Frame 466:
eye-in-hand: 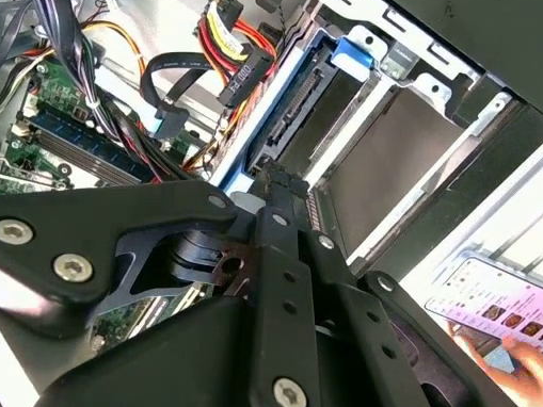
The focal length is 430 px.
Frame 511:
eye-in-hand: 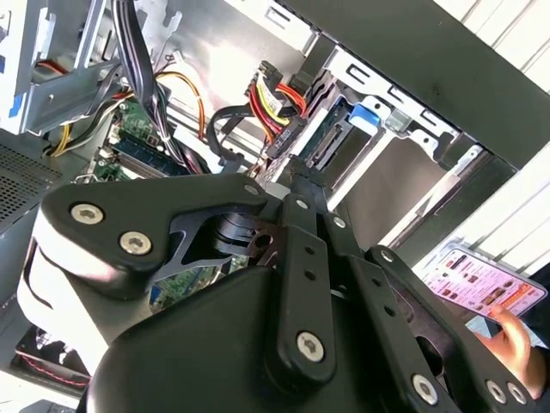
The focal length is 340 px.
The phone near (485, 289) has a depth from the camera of 17.4 in.
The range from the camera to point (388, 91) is 6.7 in.
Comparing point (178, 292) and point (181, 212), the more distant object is point (178, 292).
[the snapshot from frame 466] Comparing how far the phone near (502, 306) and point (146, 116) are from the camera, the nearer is point (146, 116).
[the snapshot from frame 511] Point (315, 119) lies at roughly 7.9 in from the camera.
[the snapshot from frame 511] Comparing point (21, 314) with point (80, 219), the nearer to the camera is point (80, 219).
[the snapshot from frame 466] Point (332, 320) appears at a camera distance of 3.9 in.
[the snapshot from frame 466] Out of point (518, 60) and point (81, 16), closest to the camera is point (518, 60).
